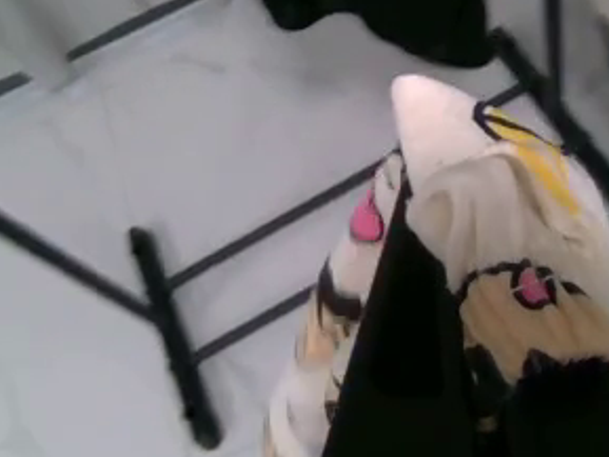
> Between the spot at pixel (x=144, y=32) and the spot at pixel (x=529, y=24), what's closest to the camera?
spot at pixel (x=529, y=24)
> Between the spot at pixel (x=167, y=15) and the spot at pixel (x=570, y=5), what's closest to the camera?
spot at pixel (x=570, y=5)
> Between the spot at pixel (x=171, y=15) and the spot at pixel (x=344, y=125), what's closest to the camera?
spot at pixel (x=344, y=125)
